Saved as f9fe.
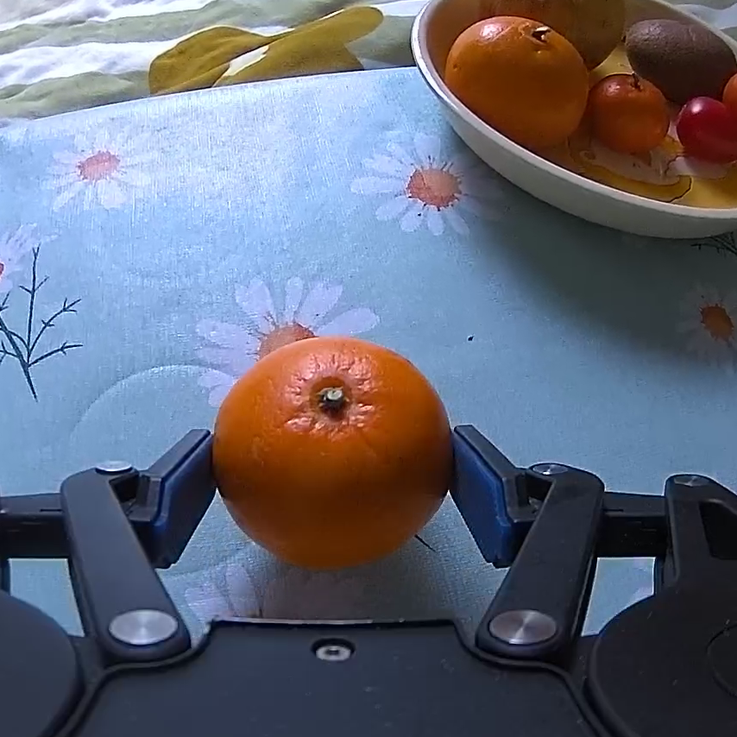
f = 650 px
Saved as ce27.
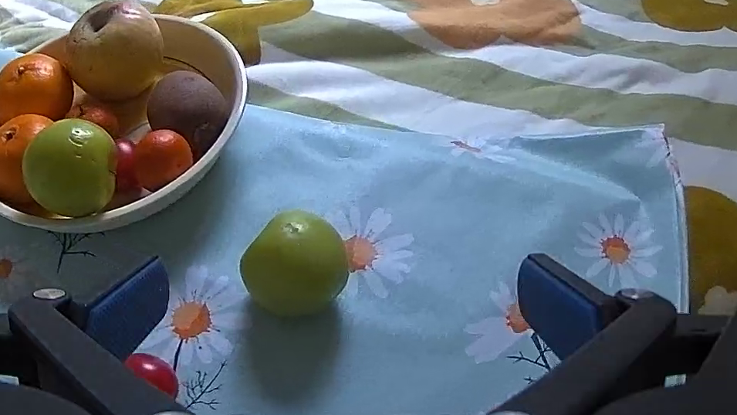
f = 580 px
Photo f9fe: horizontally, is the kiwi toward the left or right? Right.
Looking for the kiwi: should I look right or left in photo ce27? Left.
